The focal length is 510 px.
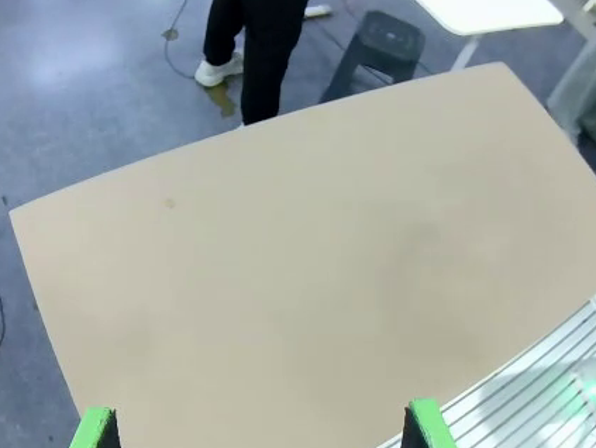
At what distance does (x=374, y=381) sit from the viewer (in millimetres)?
746

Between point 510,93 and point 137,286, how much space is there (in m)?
0.976

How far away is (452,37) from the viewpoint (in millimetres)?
2713

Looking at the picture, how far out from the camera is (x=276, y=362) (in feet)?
2.399

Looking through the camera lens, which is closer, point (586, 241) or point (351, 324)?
point (351, 324)

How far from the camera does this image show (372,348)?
2.535 feet

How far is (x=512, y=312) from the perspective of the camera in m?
0.860

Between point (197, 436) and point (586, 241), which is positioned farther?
point (586, 241)

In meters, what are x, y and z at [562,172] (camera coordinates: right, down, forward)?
(0.612, -0.130, 1.073)

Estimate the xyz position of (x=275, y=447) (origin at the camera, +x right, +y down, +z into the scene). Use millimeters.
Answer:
(-29, 311, 668)

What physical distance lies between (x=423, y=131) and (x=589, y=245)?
43.8 centimetres

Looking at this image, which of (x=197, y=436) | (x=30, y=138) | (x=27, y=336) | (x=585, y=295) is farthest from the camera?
(x=30, y=138)

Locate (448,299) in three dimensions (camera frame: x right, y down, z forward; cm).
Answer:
(26.0, 12.5, 84.5)

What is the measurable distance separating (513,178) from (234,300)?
0.650 meters

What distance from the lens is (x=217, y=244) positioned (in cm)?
80.8

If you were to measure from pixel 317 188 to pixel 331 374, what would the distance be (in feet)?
1.081

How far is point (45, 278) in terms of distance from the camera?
71.8 cm

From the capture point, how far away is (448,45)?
2656 millimetres

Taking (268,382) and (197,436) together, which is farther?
(268,382)

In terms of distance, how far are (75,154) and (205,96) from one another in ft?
1.970

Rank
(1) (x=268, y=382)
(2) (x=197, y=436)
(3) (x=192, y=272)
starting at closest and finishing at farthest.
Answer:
(2) (x=197, y=436) → (1) (x=268, y=382) → (3) (x=192, y=272)

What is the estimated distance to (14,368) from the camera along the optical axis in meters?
1.434

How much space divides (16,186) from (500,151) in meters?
1.670
